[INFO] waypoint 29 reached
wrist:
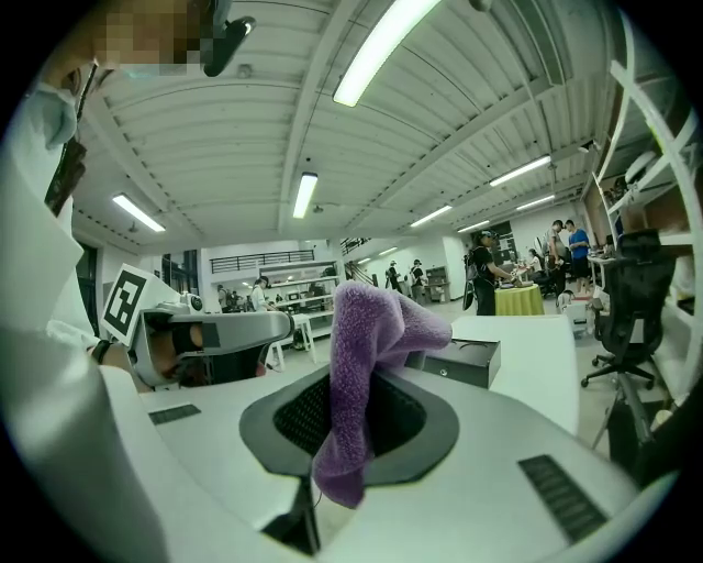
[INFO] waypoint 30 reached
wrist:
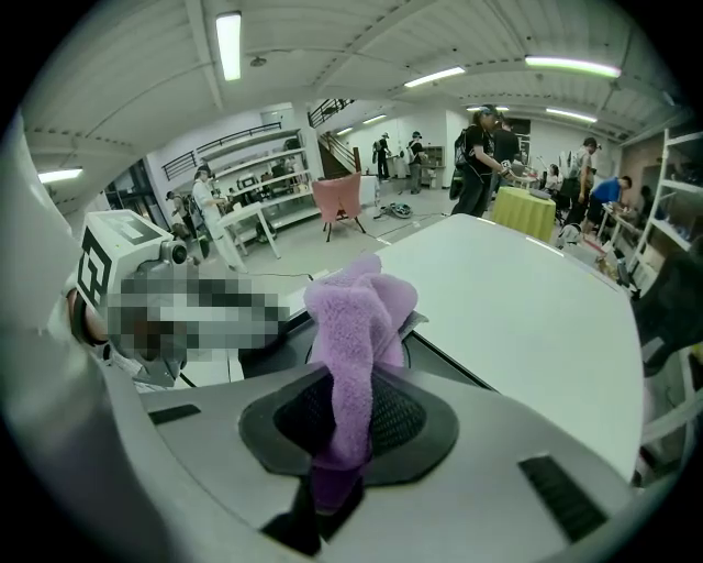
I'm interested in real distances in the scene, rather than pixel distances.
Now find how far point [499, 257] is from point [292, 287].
approx 1.74 metres
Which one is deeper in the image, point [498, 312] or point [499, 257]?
Point [499, 257] is the farther one.
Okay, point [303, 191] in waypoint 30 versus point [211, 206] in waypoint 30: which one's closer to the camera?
Point [211, 206] in waypoint 30, it seems.
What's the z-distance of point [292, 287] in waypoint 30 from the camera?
Roughly 1.73 metres from the viewpoint.
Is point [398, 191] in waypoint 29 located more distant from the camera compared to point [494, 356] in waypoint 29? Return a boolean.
True
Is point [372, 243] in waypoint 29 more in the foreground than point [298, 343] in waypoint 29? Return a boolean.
False
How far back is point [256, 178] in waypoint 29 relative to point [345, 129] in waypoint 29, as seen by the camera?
Depth difference is 0.49 metres.
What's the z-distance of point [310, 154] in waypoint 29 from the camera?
Approximately 1.91 metres.
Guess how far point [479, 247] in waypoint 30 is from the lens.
Roughly 0.35 metres.
